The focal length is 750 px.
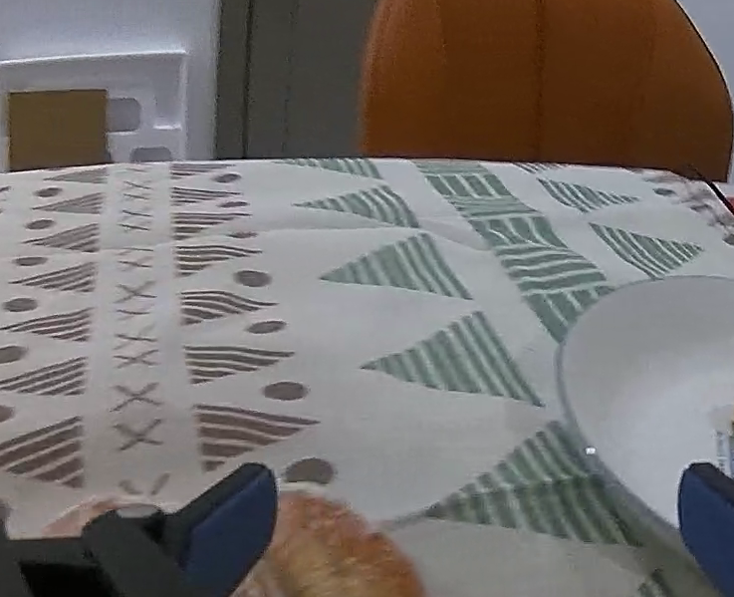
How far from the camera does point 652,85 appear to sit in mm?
834

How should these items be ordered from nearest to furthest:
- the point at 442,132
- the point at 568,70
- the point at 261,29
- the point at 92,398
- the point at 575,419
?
the point at 575,419
the point at 92,398
the point at 442,132
the point at 568,70
the point at 261,29

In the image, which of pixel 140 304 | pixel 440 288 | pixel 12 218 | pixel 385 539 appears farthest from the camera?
pixel 12 218

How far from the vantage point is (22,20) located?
1508 mm

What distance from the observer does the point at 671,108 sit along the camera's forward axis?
0.830 metres

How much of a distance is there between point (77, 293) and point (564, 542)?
0.271m

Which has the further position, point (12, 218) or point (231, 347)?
point (12, 218)

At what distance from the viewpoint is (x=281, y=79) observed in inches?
67.14

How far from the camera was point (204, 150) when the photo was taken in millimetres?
1755

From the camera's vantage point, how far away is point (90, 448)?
27.2 cm

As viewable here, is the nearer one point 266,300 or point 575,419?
point 575,419

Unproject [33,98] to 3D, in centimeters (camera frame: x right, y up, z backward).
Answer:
(-78.5, 45.2, -155.0)

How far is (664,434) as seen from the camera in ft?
0.976

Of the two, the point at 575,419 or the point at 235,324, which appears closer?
the point at 575,419

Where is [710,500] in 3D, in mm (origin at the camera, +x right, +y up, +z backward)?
(61, -37, -119)

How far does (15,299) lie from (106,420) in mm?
124

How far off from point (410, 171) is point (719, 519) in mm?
450

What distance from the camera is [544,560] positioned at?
0.799 feet

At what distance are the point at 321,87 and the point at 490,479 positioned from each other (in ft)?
5.167

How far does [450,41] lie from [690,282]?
0.485 metres

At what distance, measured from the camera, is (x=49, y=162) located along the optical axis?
161.1 cm

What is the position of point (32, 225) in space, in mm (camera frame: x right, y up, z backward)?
(-214, 45, -435)

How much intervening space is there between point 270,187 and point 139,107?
1.296m
